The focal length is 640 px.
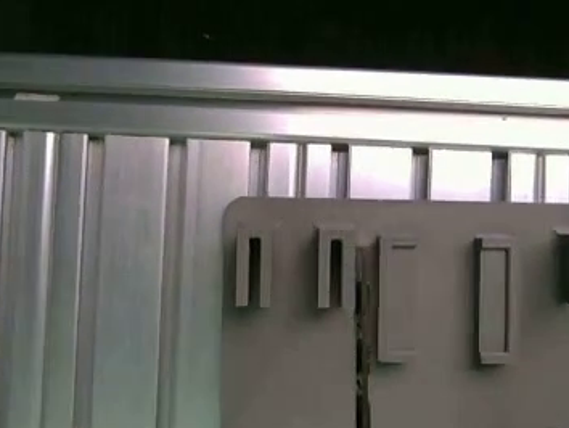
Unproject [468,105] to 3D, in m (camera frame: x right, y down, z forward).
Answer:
(0.091, -0.054, 0.310)

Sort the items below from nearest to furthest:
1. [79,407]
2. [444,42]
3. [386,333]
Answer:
1. [386,333]
2. [79,407]
3. [444,42]

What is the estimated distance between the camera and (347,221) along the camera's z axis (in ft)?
0.993

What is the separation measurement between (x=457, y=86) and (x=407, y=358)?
13.3 cm

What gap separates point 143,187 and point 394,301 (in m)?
0.131

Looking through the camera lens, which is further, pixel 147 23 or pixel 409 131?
pixel 147 23

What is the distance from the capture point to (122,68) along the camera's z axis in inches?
12.33

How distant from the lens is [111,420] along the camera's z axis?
0.311 m

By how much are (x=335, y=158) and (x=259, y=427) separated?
133 millimetres

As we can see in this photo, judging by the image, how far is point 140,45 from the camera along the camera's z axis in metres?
1.109

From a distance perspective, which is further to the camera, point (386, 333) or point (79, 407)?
point (79, 407)

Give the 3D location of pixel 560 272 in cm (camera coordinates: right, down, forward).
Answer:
(13.2, 2.8, 29.8)

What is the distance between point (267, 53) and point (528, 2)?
1.527 feet

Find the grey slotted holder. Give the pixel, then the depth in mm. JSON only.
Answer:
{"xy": [454, 415], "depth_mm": 299}

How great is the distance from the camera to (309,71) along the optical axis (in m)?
0.311

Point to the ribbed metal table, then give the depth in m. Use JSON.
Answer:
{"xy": [53, 351], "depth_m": 0.312}

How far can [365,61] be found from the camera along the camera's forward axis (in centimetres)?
109.4

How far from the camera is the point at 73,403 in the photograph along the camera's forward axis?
0.311 metres

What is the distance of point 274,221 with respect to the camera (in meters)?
0.304
